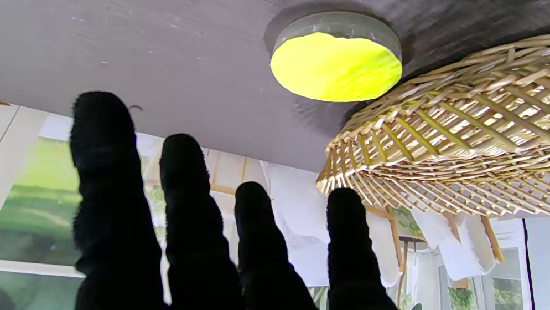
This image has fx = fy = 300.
(1) dist pixel [384, 186] to pixel [247, 126]?
A: 40 centimetres
B: 19 centimetres
Solution: B
(2) Camera-to-pixel [25, 304] range?
A: 38 centimetres
B: 71 centimetres
Solution: A
(3) What depth does the camera see pixel [363, 84] at?
A: 22 centimetres
B: 95 centimetres
C: 46 centimetres
D: 196 centimetres
Solution: A
(4) Which one is less deep in the scene, pixel [384, 186] or pixel [441, 306]?
A: pixel [384, 186]
B: pixel [441, 306]
Solution: A
